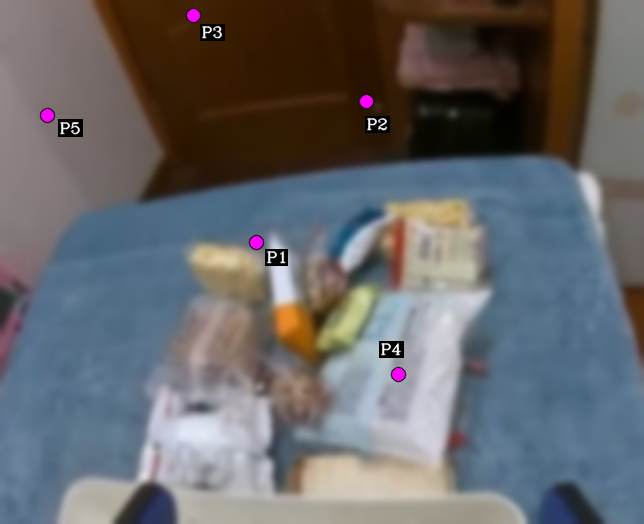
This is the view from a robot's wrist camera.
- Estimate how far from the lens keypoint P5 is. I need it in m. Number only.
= 1.25
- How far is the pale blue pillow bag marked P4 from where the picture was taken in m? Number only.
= 0.36
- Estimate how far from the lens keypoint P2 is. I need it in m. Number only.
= 1.62
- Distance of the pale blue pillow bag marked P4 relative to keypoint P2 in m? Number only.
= 1.40
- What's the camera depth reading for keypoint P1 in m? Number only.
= 0.55
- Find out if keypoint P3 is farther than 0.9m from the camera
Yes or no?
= yes
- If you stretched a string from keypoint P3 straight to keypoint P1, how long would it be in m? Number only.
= 1.22
